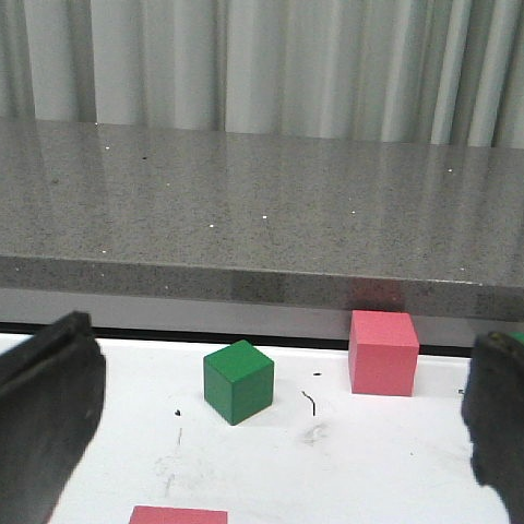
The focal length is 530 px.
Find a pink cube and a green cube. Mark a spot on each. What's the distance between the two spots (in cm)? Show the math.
Pink cube: pixel (383, 352), depth ≈ 51.2 cm
Green cube: pixel (238, 380), depth ≈ 46.9 cm
Gap across the image ≈ 13.5 cm
Depth gap = 51.2 − 46.9 = 4.3 cm
Distance = √(gap across the image² + depth gap²) = √(13.5² + 4.3²) = 14.2 cm
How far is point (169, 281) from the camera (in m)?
0.57
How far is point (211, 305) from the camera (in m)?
0.58
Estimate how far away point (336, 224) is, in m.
0.69
